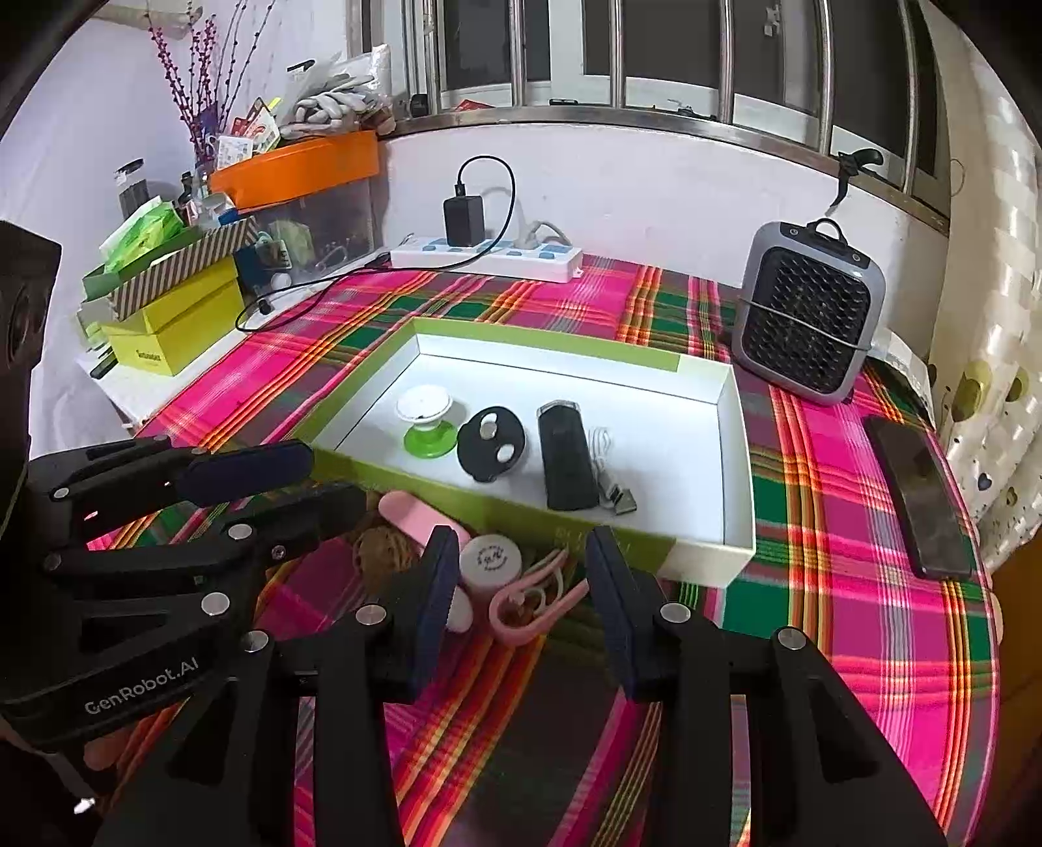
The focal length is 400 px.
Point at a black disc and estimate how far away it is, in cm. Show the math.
Location: (490, 443)
Endpoints: (462, 468), (519, 418)
Size in pixels = √((519 − 462)² + (468 − 418)²) = 76 px
Physical size ≈ 4.1 cm
Distance from the camera = focal length × physical size / size in pixels = 400 × 4.1 / 76 = 21.6 cm
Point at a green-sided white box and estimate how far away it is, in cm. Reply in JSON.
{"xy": [734, 456], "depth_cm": 20.3}
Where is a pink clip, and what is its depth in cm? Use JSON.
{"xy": [532, 604], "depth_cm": 15.7}
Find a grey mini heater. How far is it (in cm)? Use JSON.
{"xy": [808, 320], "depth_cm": 23.6}
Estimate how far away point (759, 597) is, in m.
0.16
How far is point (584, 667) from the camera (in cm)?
14.6
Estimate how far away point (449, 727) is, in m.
0.13
